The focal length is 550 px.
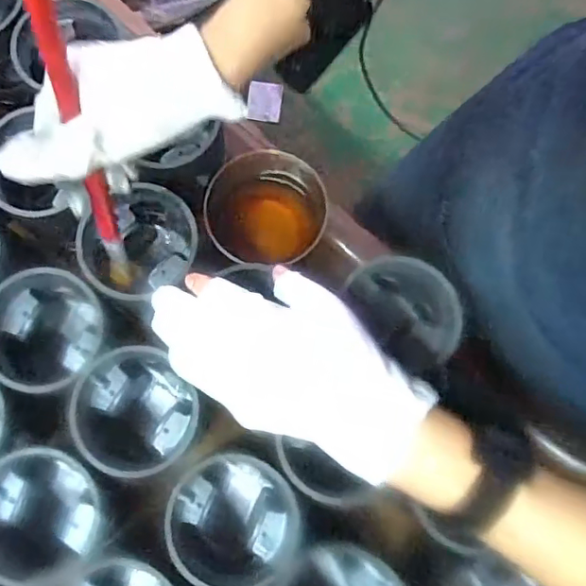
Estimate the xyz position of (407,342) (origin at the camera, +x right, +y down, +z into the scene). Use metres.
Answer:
(0.082, 0.037, 0.421)

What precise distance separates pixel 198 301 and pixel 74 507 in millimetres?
178

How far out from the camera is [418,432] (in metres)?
0.310

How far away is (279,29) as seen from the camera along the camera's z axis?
31.7 centimetres

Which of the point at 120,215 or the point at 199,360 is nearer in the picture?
the point at 199,360

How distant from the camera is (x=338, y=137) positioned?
4.744 feet

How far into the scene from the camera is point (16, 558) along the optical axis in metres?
0.365

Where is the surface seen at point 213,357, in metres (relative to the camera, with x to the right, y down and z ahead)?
(-0.056, 0.045, 0.373)

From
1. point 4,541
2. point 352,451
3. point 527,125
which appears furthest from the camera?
point 527,125

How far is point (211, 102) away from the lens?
312 mm

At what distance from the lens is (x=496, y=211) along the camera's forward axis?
1.373ft

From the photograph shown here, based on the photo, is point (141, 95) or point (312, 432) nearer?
point (141, 95)

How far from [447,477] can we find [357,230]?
0.281 metres

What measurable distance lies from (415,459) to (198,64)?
24.7 centimetres

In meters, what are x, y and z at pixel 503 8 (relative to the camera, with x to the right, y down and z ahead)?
(0.682, -0.940, 1.932)

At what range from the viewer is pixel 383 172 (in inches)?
55.96

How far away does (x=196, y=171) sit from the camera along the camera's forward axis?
46.4 cm

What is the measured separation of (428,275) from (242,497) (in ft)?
0.741

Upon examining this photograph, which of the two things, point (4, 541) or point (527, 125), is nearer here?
point (4, 541)

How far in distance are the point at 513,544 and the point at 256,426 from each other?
15.8cm

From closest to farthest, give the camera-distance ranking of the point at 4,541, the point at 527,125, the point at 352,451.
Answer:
the point at 352,451 < the point at 4,541 < the point at 527,125

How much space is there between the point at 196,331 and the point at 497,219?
230 millimetres

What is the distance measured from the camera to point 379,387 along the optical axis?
0.324 metres
